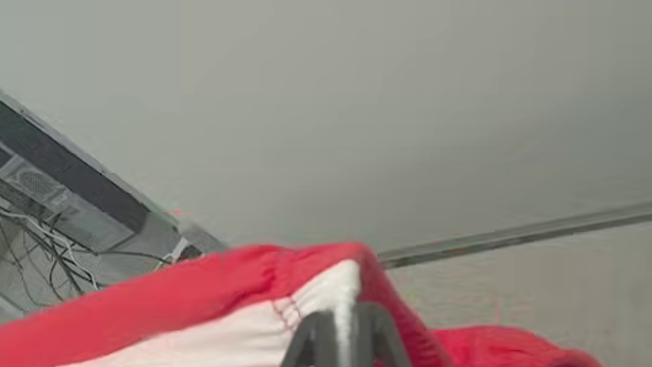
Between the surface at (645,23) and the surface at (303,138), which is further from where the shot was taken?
the surface at (303,138)

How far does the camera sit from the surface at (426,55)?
18.2 inches

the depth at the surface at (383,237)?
24.4 inches

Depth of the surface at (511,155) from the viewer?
19.8 inches

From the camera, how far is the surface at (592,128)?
18.2 inches

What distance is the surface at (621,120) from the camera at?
17.7 inches

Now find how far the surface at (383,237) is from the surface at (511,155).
6.7 inches

